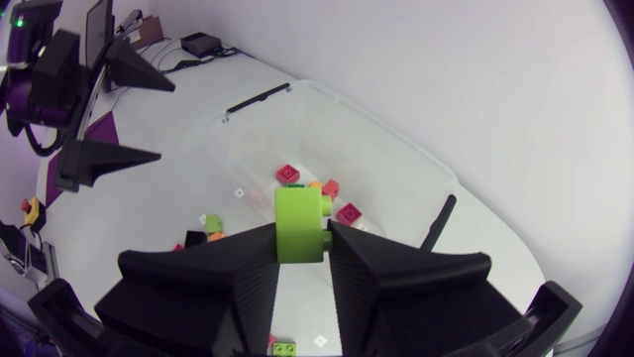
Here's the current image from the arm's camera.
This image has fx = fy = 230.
Which is more close to camera, the black clip handle at (437,223) or the container at (397,149)?
The black clip handle is in front.

The lime-green brick at (295,210) is how far from the camera in centimeters?
I'd estimate 9.2 cm.

How far away does point (499,200) sit from the point where this was shot in centimeters?
That's 39.9 cm.

Is point (142,181) set back farther from the camera than point (325,74)?
nope

Determine whether point (264,137) or point (429,124) is closer to the camera.
That would be point (264,137).

Which object lies further away from the lens, point (415,31) or point (240,249)?
Looks like point (415,31).

